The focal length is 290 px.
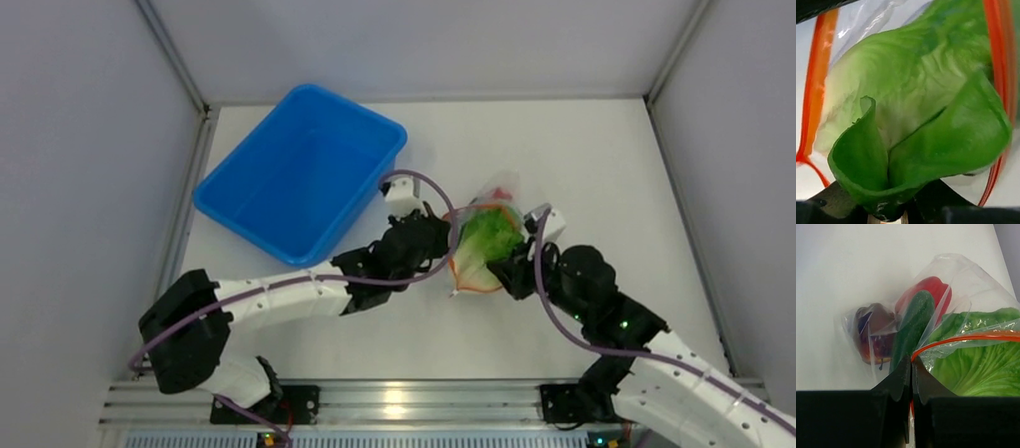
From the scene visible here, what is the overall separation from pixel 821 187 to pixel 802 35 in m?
0.21

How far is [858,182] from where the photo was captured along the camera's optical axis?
9.0cm

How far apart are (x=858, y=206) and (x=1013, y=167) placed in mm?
238

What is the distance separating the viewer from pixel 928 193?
85 mm

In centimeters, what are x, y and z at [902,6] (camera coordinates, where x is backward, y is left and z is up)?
(-37.2, 0.7, 13.6)

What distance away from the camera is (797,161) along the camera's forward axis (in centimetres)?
33.3

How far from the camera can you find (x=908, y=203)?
7.6cm

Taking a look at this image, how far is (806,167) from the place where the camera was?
0.33 metres

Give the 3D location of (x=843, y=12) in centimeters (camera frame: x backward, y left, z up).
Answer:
(-38.2, 8.5, 13.1)

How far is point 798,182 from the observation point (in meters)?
0.32

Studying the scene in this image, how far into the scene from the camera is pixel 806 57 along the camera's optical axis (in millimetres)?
380

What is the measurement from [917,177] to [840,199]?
0.03 metres

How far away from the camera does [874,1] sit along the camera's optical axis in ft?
1.25

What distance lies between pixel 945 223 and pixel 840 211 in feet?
0.13

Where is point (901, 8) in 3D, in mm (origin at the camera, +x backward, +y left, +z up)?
(-372, 9, 133)

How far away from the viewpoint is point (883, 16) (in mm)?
373
